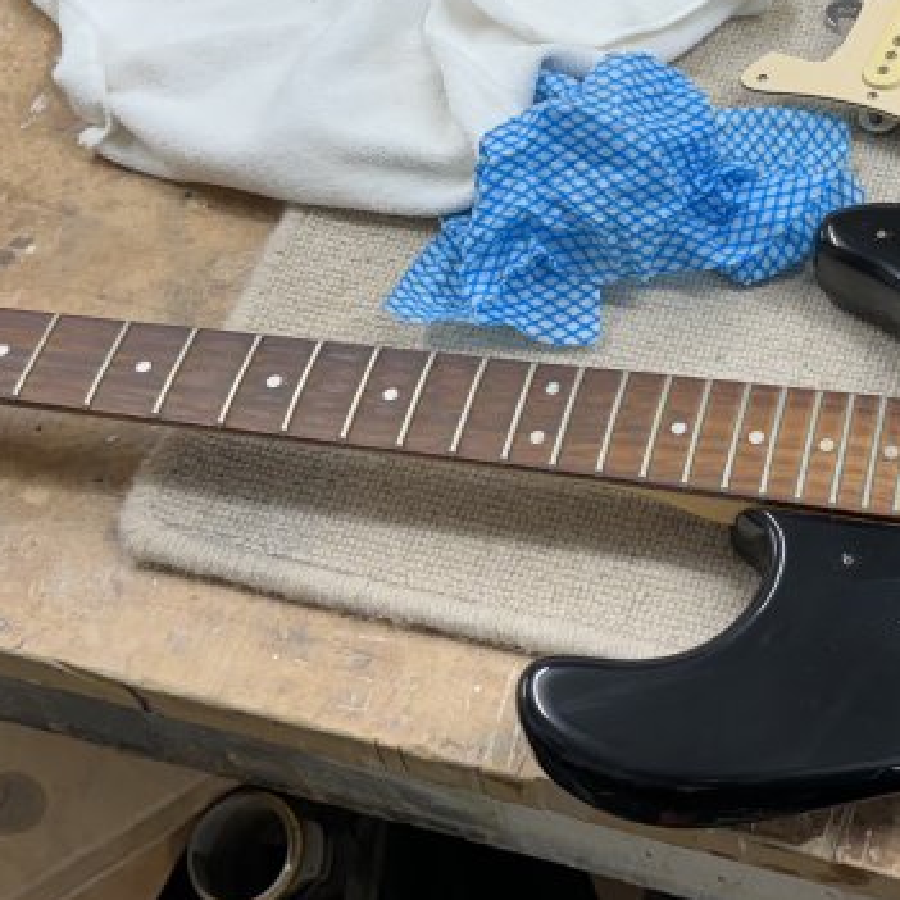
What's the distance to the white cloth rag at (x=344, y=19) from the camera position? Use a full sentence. From the viewpoint of this photo, the white cloth rag at (x=344, y=19) is 98.7 centimeters away.
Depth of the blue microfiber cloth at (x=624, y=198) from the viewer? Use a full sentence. The camera sees the blue microfiber cloth at (x=624, y=198) at a depth of 89.0 centimeters.
